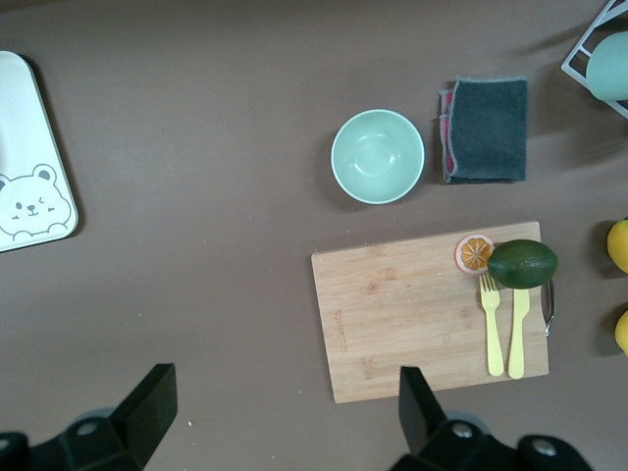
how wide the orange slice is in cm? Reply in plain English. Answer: To grasp the orange slice, the gripper must open about 4.6 cm.
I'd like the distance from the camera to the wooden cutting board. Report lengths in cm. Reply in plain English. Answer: Relative to the camera, the wooden cutting board sits at a depth of 55.9 cm.
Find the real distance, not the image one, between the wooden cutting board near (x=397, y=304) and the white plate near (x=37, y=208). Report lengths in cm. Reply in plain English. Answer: The white plate near (x=37, y=208) lies at a distance from the wooden cutting board near (x=397, y=304) of about 55.5 cm.
